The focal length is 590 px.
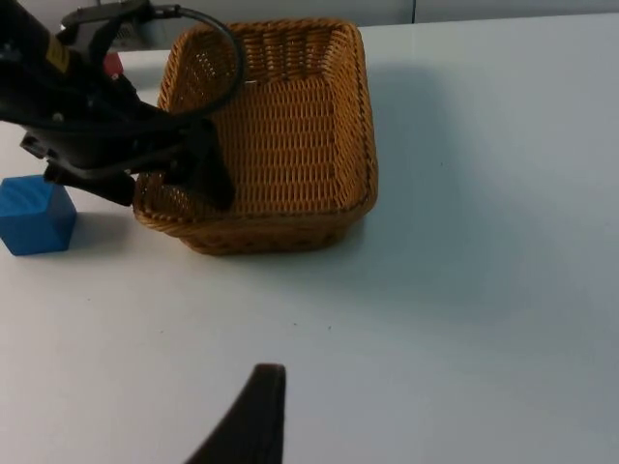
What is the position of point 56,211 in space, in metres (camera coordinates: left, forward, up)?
(0.220, 0.521, 0.033)

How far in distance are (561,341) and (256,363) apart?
8.95 inches

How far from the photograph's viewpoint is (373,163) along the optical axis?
0.487 m

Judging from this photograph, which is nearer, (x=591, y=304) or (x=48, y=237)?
(x=591, y=304)

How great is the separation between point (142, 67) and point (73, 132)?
16.42 inches

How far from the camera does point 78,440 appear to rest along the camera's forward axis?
16.43 inches

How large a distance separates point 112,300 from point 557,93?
19.67 inches

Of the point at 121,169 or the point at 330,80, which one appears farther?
the point at 330,80

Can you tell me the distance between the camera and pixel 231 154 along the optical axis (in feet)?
1.986

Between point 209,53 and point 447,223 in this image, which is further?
point 209,53

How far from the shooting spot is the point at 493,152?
583 mm

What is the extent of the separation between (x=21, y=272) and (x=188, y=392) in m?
0.206

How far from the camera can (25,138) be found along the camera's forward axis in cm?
43.3

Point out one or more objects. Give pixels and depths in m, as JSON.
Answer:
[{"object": "blue cube", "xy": [35, 215], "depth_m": 0.500}]

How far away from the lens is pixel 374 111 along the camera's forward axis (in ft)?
2.104

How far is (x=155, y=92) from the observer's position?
0.695 meters

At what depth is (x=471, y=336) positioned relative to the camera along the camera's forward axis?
44.8 cm

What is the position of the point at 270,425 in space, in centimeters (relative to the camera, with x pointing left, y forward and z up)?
(0.6, 9.1, -2.7)
